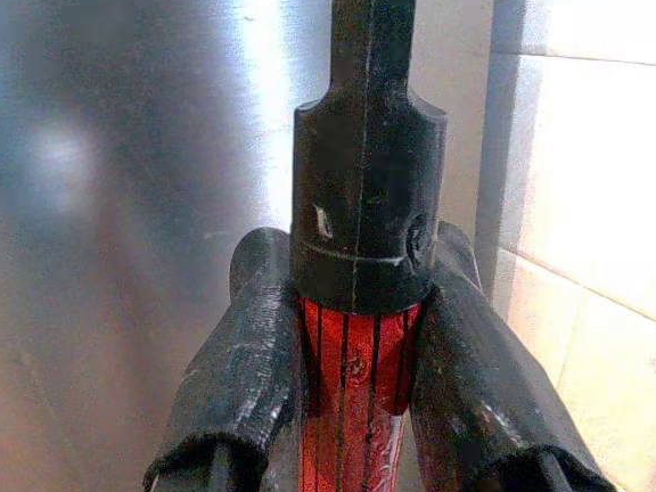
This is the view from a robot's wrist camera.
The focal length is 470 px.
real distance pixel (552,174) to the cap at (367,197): 49 cm
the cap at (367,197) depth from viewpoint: 6 cm
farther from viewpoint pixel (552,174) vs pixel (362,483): Pixel (552,174)
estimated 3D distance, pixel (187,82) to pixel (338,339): 23 cm
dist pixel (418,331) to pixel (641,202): 44 cm
